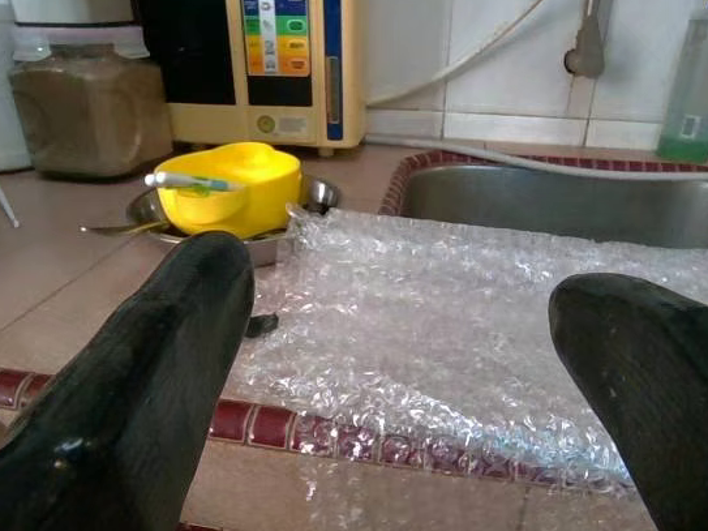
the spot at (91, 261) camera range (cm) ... 38.5
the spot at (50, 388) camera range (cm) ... 6.5
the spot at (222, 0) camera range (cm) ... 53.2
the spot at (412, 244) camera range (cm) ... 31.1
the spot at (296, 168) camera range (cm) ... 39.4
